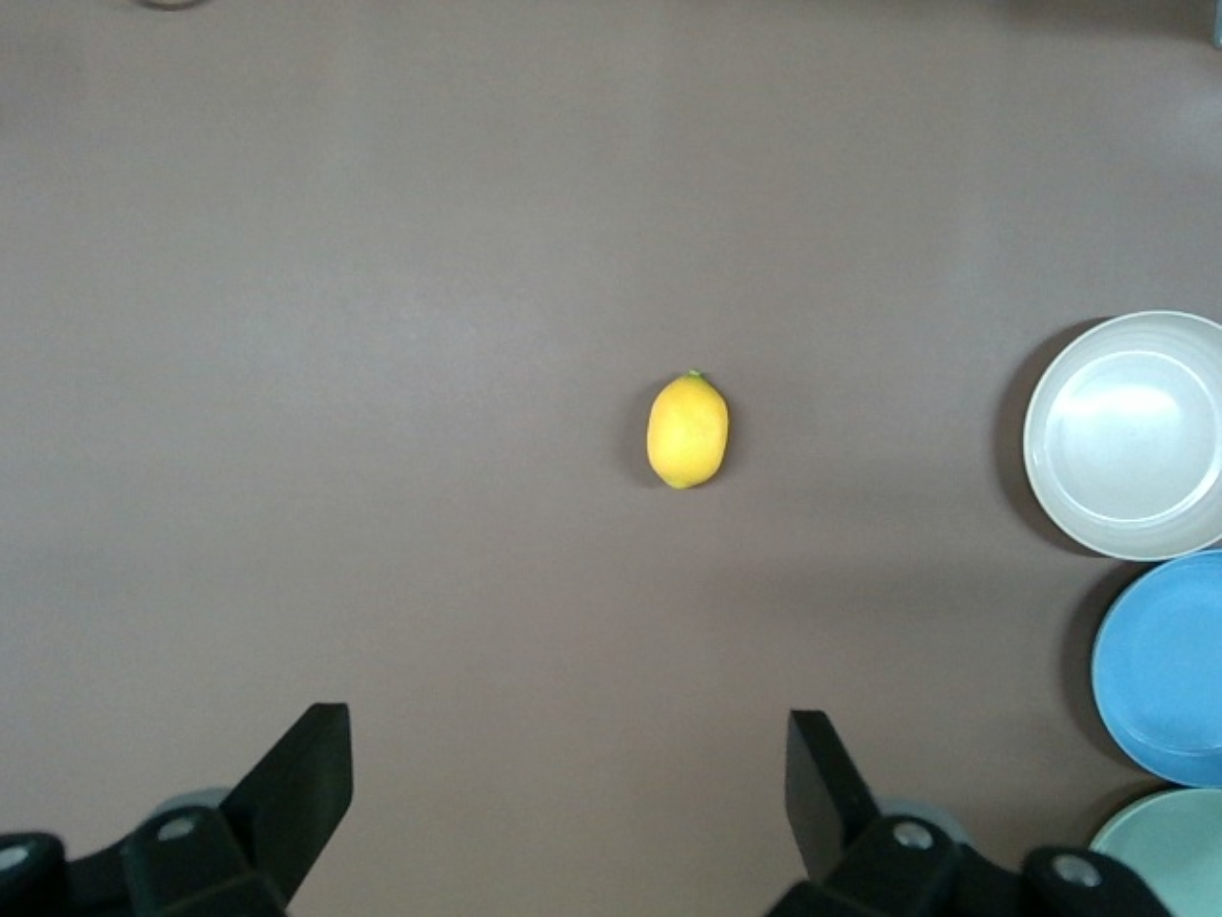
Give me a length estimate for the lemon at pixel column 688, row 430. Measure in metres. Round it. 0.09 meters
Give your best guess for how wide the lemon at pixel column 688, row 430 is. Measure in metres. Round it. 0.06 meters
